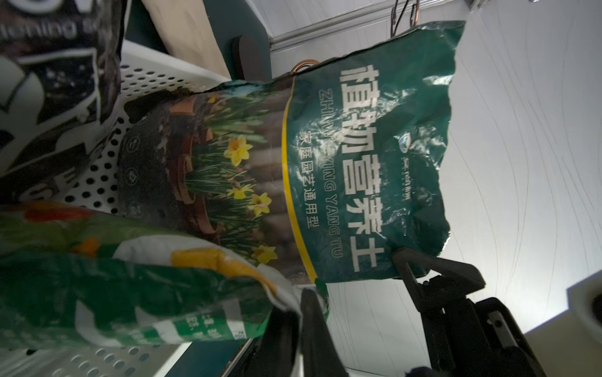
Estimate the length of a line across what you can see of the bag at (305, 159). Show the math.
Physical span ≈ 18.8 cm
Edge pixels: (281, 76), (341, 281)
Span in the image = √((341 − 281)² + (281 − 76)²) = 214 px
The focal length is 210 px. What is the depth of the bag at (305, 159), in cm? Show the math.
Depth = focal length × physical span ÷ span in the image = 210 × 18.8 ÷ 214 = 18.4 cm
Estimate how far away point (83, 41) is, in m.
0.085
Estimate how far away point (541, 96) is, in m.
0.504
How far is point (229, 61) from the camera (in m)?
0.431
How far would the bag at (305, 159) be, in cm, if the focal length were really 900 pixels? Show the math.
Depth = focal length × physical span ÷ span in the image = 900 × 18.8 ÷ 214 = 79.1 cm
